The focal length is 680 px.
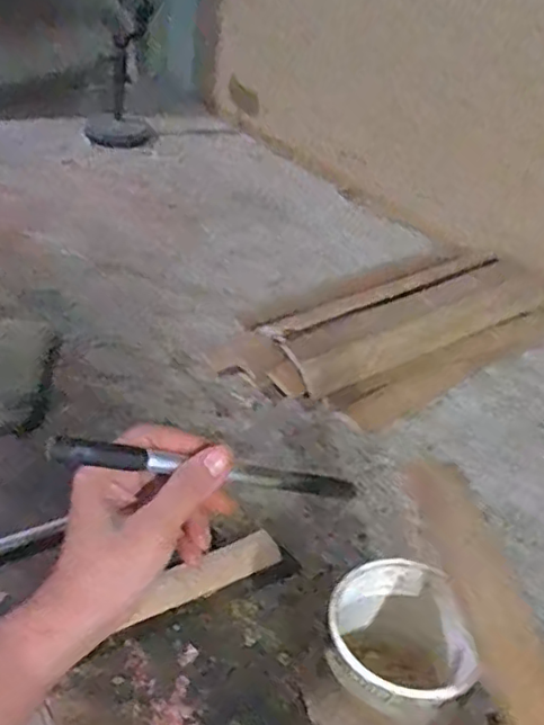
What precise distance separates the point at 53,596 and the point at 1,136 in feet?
3.197

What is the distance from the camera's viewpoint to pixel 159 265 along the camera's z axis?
0.915 metres

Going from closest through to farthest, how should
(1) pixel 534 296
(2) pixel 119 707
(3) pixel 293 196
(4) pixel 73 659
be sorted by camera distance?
(4) pixel 73 659 → (2) pixel 119 707 → (1) pixel 534 296 → (3) pixel 293 196

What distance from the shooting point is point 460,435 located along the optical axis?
0.722 metres

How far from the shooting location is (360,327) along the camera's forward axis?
2.526ft

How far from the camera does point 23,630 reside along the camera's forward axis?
33.8 cm

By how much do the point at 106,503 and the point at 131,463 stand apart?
27 millimetres

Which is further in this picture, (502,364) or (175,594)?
(502,364)

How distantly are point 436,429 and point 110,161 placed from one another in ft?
2.314

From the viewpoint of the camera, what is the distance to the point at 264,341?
76.9cm

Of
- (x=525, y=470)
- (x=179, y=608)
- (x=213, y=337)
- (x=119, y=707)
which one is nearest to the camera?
(x=119, y=707)

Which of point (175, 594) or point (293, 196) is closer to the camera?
point (175, 594)

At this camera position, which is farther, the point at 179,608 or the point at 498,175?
the point at 498,175

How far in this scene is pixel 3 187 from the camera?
3.350 ft

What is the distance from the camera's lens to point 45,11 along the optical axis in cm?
129.5

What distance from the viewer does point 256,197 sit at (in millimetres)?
1073

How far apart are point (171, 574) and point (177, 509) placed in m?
0.178

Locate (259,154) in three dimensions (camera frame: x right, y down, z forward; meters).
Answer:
(-0.026, -0.328, 1.168)

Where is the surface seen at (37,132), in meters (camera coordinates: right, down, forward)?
(-0.397, -0.379, 1.169)

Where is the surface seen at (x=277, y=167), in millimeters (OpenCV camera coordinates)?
(3, -303, 1151)

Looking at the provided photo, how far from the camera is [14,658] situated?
1.091 ft

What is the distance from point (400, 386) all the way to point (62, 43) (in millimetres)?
1014

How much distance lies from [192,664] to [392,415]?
13.85 inches
